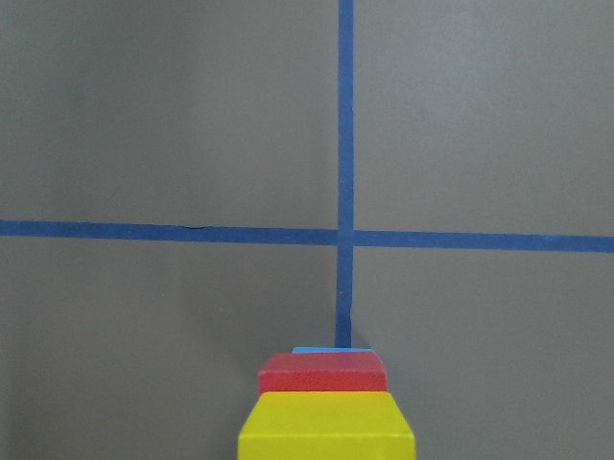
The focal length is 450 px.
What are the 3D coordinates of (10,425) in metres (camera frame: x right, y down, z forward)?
(-0.183, 0.119, 0.273)

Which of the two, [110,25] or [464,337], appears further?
[110,25]

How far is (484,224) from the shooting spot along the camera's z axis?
0.279 meters

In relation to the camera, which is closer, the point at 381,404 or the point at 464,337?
the point at 381,404

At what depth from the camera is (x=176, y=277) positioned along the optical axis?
0.919 ft

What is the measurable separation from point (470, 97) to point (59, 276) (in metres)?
0.287

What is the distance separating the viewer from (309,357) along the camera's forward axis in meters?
0.211

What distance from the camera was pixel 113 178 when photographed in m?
0.288

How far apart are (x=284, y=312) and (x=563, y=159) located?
201 mm

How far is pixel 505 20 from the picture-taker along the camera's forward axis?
294mm

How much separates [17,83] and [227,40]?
0.473 feet

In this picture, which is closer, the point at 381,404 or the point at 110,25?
the point at 381,404

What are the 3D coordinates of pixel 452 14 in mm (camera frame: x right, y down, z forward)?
(96, -144, 294)

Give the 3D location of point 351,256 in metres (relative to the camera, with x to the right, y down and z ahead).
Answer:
(0.028, 0.015, 0.279)

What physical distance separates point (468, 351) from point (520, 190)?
0.106 meters

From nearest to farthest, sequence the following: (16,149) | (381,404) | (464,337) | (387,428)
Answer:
1. (387,428)
2. (381,404)
3. (464,337)
4. (16,149)

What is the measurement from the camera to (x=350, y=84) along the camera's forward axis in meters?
0.290

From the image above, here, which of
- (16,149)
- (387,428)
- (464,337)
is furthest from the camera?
(16,149)

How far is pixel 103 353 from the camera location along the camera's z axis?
10.87 inches

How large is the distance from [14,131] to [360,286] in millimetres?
248

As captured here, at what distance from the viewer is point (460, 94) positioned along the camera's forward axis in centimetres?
28.8

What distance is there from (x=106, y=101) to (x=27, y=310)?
144mm

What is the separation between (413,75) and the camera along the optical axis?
0.952 ft
